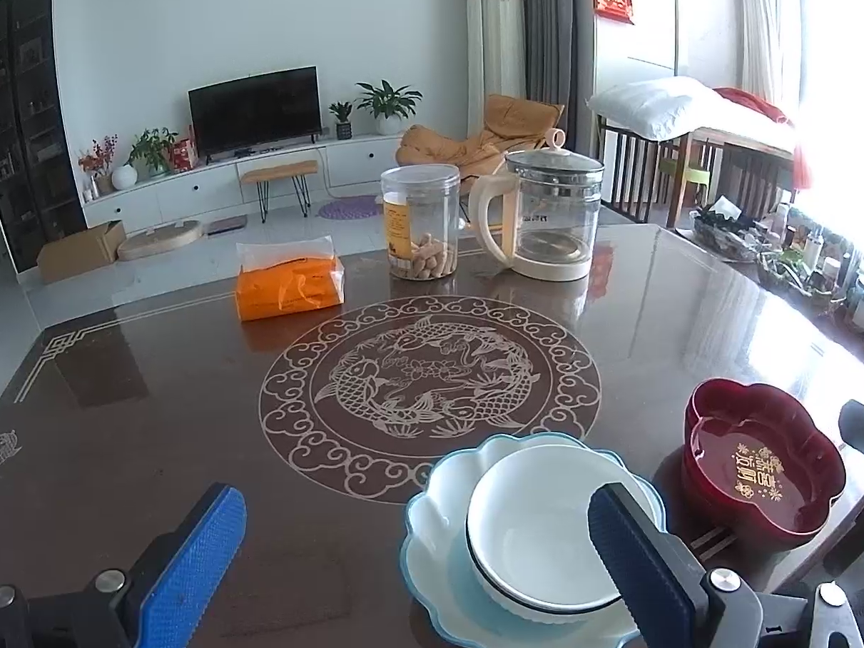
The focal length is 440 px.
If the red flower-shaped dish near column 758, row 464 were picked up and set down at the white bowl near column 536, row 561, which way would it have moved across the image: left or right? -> Left.
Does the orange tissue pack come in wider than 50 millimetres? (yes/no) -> Yes.
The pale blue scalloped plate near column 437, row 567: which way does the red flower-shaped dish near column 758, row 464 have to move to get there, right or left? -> Left.
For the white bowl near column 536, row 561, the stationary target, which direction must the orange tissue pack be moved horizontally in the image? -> Right.
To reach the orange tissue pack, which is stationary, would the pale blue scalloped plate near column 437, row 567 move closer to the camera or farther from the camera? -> Farther.
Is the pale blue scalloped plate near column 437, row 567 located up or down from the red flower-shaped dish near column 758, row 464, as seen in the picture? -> Down.
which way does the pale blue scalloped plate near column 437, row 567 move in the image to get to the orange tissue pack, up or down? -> Up.
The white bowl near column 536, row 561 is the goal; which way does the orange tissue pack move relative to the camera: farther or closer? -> Closer.
